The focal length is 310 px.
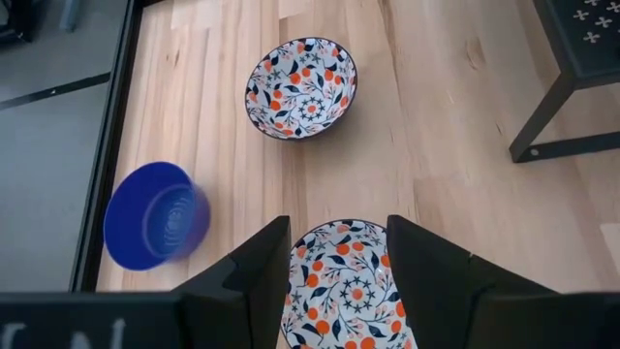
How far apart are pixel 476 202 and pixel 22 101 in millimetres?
2792

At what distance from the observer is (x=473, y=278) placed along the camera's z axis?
0.206 ft

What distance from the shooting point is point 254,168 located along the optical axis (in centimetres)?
36.8

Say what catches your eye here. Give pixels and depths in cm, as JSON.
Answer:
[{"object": "blue bowl", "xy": [155, 215], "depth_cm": 38.7}, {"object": "floral mini bowl", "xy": [341, 291], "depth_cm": 28.8}]

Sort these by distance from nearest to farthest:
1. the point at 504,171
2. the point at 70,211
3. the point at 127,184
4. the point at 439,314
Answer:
the point at 439,314 → the point at 504,171 → the point at 127,184 → the point at 70,211

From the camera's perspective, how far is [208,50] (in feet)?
1.483

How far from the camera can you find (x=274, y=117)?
35.5 centimetres

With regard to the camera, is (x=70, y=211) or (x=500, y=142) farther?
(x=70, y=211)

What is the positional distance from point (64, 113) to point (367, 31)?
2216 mm

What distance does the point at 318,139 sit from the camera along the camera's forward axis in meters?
0.355

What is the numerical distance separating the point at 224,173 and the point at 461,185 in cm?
26.1

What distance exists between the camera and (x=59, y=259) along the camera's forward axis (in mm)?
1557

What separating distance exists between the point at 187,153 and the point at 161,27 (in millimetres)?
247

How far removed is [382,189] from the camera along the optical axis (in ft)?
1.039

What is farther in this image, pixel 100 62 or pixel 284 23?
pixel 100 62

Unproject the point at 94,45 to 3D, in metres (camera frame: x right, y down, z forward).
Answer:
(-1.438, -0.873, 2.046)

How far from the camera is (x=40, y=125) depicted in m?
1.937

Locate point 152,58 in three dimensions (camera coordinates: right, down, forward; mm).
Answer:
(-249, -185, 485)
